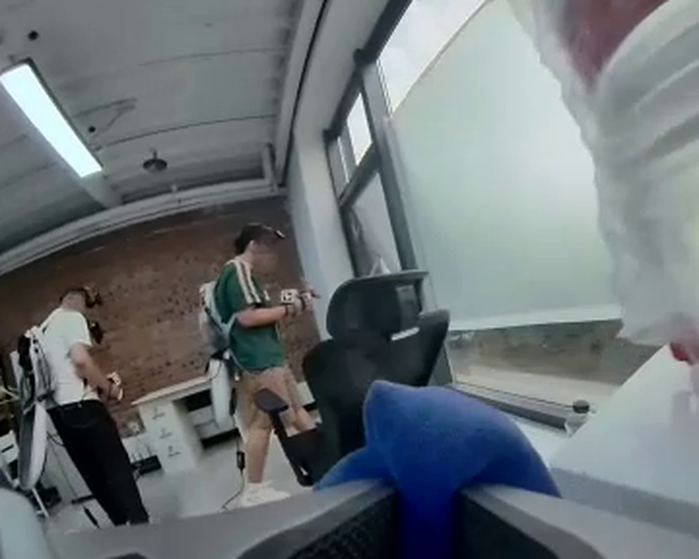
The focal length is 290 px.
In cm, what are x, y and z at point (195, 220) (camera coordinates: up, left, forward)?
(69.3, 174.5, 336.2)

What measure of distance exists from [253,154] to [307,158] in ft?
3.198

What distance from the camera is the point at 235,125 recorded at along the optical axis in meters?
2.735

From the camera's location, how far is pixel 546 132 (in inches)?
30.33

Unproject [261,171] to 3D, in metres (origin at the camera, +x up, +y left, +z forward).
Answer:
(1.250, 1.044, 3.510)

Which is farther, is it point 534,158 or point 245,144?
point 245,144

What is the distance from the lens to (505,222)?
100.8cm

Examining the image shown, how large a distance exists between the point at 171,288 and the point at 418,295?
10.488 feet

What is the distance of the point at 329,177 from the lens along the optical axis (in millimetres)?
2667

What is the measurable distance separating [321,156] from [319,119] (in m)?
0.317

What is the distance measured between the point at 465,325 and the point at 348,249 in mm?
1444

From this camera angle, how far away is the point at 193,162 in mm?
3051

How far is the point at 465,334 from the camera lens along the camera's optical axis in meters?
1.480

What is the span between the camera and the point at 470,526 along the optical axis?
0.065 m

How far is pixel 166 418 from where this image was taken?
247.5 cm

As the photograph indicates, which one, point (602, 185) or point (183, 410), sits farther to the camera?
point (183, 410)

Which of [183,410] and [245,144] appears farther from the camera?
[245,144]

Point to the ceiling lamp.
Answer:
(51,117)
